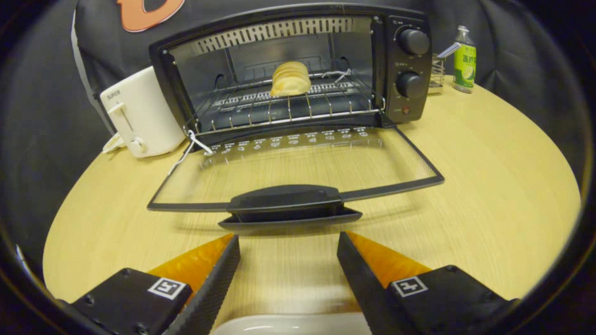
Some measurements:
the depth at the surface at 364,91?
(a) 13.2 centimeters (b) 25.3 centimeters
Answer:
(b) 25.3 centimeters
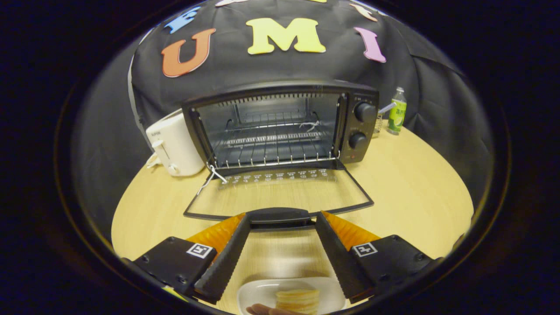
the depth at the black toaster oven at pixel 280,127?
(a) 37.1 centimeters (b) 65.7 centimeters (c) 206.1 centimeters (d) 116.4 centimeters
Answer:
(a) 37.1 centimeters
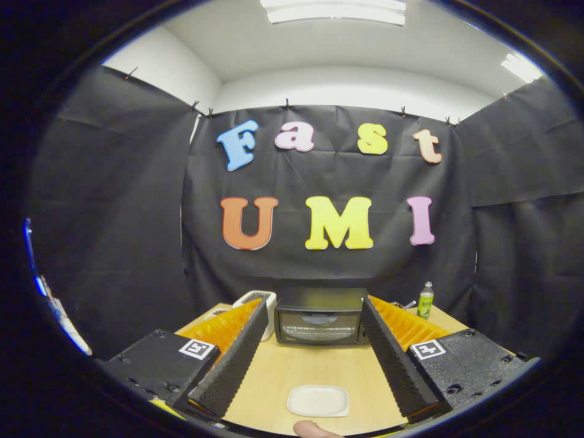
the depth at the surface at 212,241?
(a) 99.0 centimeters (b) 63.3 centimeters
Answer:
(a) 99.0 centimeters
